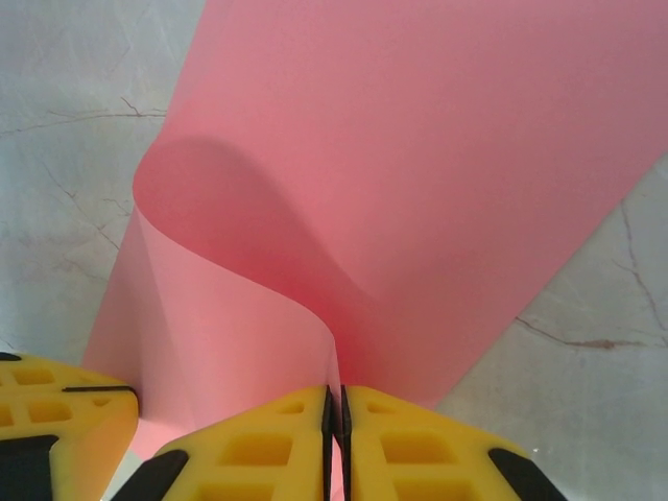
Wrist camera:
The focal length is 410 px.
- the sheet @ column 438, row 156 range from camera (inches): 3
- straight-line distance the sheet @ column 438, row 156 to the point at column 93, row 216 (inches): 4
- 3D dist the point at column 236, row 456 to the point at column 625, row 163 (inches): 3
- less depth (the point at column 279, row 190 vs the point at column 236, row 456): point at column 236, row 456
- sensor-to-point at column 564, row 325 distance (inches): 3
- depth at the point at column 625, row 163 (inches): 3
